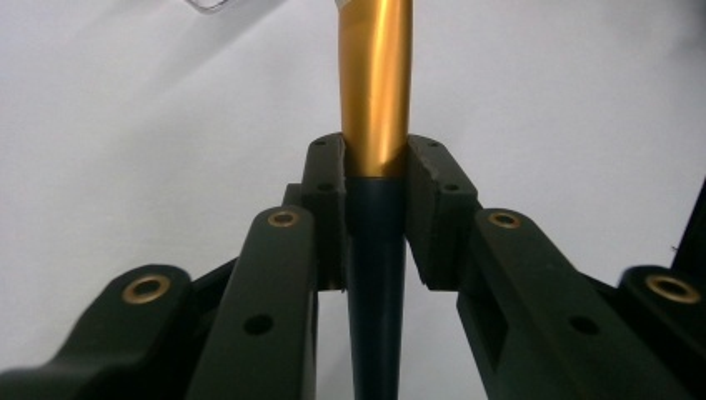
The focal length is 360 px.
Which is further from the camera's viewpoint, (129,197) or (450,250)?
(129,197)

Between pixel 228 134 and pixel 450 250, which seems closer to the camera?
pixel 450 250

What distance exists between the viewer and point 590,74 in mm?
253

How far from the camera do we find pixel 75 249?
166 millimetres

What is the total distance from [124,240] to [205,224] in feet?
0.122

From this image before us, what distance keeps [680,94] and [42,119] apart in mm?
403

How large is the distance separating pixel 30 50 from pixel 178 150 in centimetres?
10.7

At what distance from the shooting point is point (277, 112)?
208 mm

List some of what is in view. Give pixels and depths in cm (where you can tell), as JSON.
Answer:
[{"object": "clear box", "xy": [203, 5]}, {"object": "brush", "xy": [375, 75], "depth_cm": 8.9}]

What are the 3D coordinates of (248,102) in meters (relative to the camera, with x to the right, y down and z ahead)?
(-0.060, -0.056, 0.208)

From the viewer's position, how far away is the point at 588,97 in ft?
0.800

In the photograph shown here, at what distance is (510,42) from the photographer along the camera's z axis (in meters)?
0.254

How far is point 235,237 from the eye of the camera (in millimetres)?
178

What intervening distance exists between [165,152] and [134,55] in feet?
0.228

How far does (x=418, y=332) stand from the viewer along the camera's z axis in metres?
0.171

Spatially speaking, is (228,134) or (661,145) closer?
(228,134)

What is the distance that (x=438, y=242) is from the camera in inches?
3.31

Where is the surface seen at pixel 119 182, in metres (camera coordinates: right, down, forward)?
(-0.118, -0.009, 0.181)
